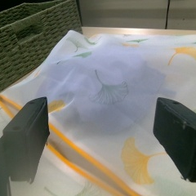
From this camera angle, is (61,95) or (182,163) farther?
(61,95)

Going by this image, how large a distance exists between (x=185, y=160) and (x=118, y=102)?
16.7cm

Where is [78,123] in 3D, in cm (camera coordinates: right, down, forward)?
(-2.6, 3.4, 23.3)

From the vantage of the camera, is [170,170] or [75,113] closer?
[170,170]

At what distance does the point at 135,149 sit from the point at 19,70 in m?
0.340

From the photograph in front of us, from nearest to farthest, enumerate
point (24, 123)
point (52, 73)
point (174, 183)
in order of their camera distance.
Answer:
point (24, 123)
point (174, 183)
point (52, 73)

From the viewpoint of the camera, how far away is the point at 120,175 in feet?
0.630

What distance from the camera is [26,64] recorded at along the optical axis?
1.422 feet

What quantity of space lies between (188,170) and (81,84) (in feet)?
0.668

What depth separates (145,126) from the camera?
229mm

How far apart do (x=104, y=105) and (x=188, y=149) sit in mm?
169

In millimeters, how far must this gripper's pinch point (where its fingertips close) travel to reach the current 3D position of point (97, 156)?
116

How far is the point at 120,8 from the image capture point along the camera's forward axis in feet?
4.947

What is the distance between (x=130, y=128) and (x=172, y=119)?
0.147 meters

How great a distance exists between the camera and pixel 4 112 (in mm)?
321

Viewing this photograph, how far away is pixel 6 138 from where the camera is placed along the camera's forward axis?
0.213 ft

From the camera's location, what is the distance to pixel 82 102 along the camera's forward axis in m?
0.244

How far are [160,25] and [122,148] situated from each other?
1.440 meters

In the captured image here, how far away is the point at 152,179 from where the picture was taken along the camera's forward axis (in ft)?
0.607

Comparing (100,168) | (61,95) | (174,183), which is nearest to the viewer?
(174,183)

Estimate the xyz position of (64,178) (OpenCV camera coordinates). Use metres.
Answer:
(-0.039, 0.092, 0.201)

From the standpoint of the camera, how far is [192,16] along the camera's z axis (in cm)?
127.3

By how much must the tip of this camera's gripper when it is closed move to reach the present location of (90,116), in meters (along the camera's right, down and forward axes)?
(-0.011, 0.018, 0.122)

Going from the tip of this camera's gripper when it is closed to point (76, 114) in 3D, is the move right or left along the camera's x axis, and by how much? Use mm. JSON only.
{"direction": "left", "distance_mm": 30}

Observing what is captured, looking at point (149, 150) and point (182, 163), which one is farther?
point (149, 150)

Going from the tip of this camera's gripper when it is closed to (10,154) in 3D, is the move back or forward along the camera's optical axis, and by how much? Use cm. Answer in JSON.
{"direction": "back", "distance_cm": 4.6}

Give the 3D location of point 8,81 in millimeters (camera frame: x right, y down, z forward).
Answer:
(-211, -40, 404)
